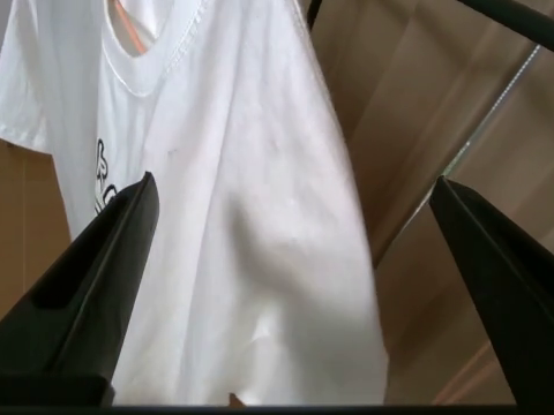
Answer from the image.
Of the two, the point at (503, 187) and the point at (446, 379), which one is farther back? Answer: The point at (446, 379)
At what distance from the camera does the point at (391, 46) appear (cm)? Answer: ~75 cm
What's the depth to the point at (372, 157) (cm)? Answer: ~84 cm
